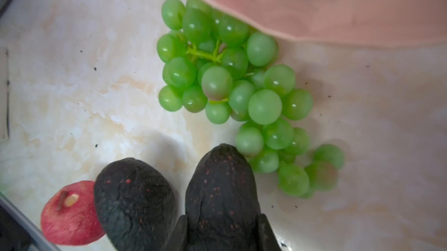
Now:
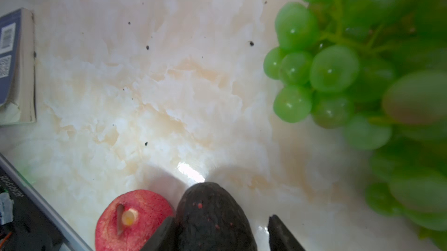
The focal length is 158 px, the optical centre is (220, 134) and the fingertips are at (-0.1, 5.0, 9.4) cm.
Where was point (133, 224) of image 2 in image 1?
[73, 204]
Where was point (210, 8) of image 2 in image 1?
[138, 35]
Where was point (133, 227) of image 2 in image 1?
[72, 206]
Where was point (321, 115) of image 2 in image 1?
[186, 103]
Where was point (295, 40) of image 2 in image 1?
[167, 55]
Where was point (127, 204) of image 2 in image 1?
[70, 191]
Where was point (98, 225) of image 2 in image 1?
[44, 207]
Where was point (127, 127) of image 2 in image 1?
[82, 134]
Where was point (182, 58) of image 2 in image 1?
[120, 74]
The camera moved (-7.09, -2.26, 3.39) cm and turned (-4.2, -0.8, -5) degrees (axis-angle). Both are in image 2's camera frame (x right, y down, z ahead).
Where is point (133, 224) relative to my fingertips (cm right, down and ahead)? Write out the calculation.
Same point in image 1: (73, 204)
Lens distortion: small
Corrected for the turn = (73, 204) rotated by (4.2, 0.8, 5) degrees = (76, 177)
Shift in x = 76 − 133 = -57 px
Pixels from centre = 76 − 220 = -144 px
Depth = (focal length × move right − pixels from centre × move ahead) / shift = (158 × (-7.09) − (-144) × 3.39) / (-57) = (-1120.22 − (-488.16)) / (-57) = -632.06 / (-57) = 11.1 cm
Right of the camera ≈ -6.1 cm
Down from the camera ≈ 5.9 cm
From the fingertips = (right, down, depth) − fingertips = (-6.1, 5.9, 11.1) − (-0.1, 5.0, 9.4) = (-6.0, 0.9, 1.7) cm
Between the fingers? no
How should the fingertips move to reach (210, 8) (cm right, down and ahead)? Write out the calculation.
Same point in image 1: (138, 35)
Lens distortion: small
Corrected for the turn = (138, 35) rotated by (4.2, 0.8, 5) degrees = (146, 12)
Shift in x = 146 − 210 = -64 px
Pixels from centre = 146 − 220 = -74 px
Depth = (focal length × move right − pixels from centre × move ahead) / shift = (158 × (-7.09) − (-74) × 3.39) / (-64) = (-1120.22 − (-250.86)) / (-64) = -869.36 / (-64) = 13.6 cm
Right of the camera ≈ -0.9 cm
Down from the camera ≈ -10.2 cm
From the fingertips = (right, down, depth) − fingertips = (-0.9, -10.2, 13.6) − (-0.1, 5.0, 9.4) = (-0.8, -15.2, 4.2) cm
Between the fingers? no
